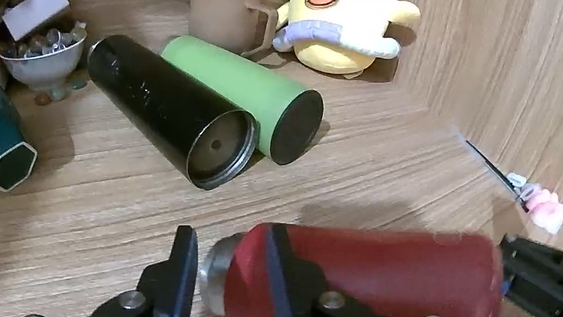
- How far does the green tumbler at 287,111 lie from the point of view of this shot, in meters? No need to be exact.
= 0.25
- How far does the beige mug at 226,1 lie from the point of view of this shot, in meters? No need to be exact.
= 0.37
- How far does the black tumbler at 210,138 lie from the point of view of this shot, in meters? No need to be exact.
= 0.23
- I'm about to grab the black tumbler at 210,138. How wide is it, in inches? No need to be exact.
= 2
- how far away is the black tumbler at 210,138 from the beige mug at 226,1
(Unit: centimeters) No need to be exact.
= 22
